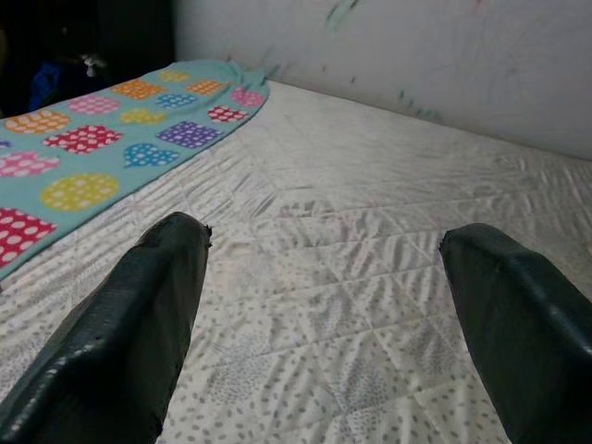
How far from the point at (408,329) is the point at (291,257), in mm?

I get 218 millimetres.

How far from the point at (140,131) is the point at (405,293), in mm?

I get 755 millimetres.

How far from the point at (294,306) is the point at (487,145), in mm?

I get 947 millimetres.

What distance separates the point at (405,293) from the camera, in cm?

It's roughly 61.1 centimetres from the lens.

